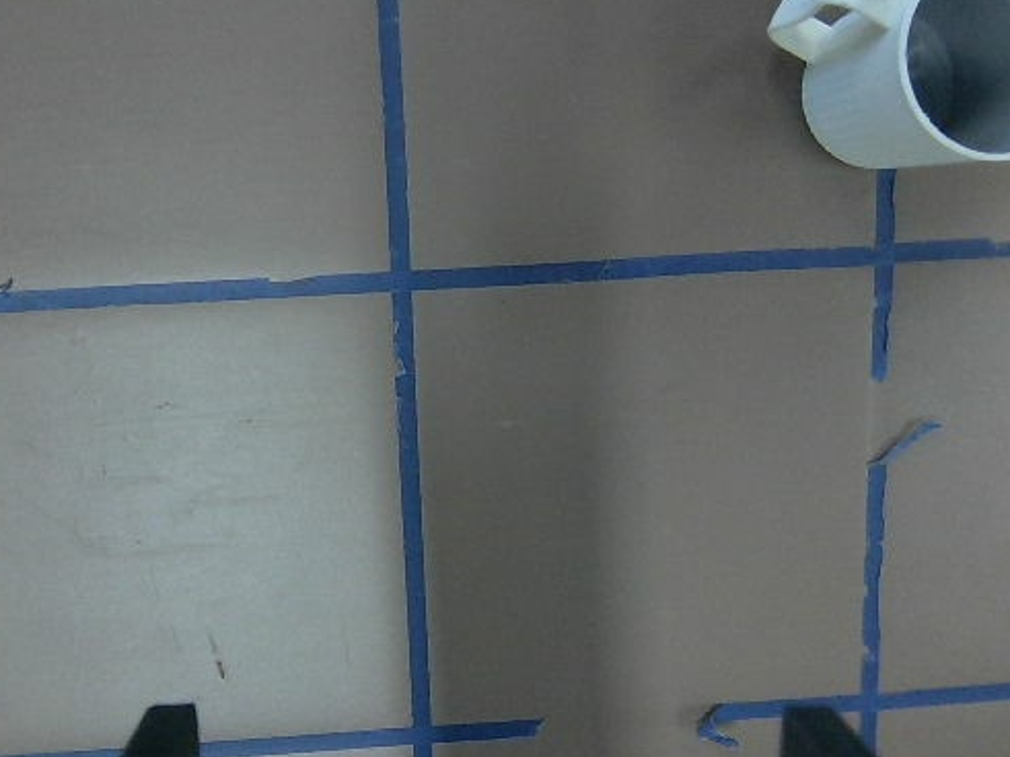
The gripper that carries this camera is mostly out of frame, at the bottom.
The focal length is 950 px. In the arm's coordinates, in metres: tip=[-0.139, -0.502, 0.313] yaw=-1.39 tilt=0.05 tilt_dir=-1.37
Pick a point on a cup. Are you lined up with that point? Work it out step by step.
Cup: at (934, 68)
Going straight down, the gripper lands at: (406, 431)
Error right in the picture ≈ 0.257 m
Error up in the picture ≈ 0.171 m
Picture right, in the arm's axes = (cos(yaw), sin(yaw)) = (cos(-1.39), sin(-1.39)) = (0.180, -0.984)
Picture up, in the arm's axes = (-sin(yaw), cos(yaw)) = (0.984, 0.180)
Move = error right × picture right + error up × picture up = 0.257 × (0.180, -0.984) + 0.171 × (0.984, 0.180) = (0.215, -0.222) m
New position = tip + move = (-0.139, -0.502) + (0.215, -0.222) = (0.076, -0.724) m
Distance to move = √(0.215² + (-0.222)²) = 0.309 m
Lined up (within 0.02 m)? 0.309 ≥ 0.02, so no
